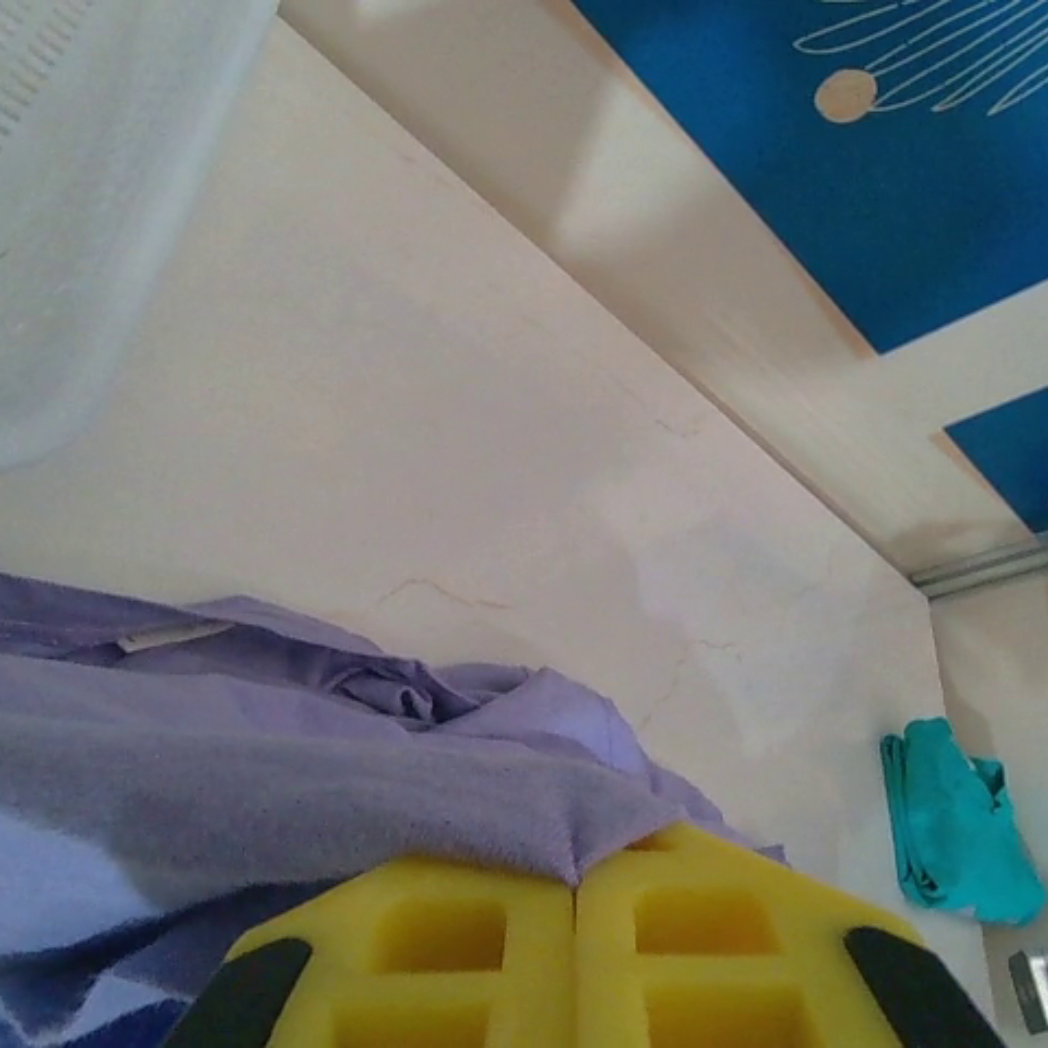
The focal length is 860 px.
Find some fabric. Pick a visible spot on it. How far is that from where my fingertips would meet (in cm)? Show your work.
Where the fingertips would meet: at (578, 842), depth ≈ 9.4 cm
Fabric: at (959, 850), depth ≈ 71.5 cm
Forward = object depth - fingertip depth = 71.5 - 9.4 = 62.1 cm
Right of the fingertips ≈ 33.0 cm
Down from the fingertips ≈ 24.0 cm
Total distance = sqrt(forward^2 + right^2 + down^2) = sqrt(62.1^2 + 33.0^2 + 24.0^2) = 74.3 cm
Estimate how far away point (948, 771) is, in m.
0.740
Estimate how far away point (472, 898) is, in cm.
7.2
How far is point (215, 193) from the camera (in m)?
0.407
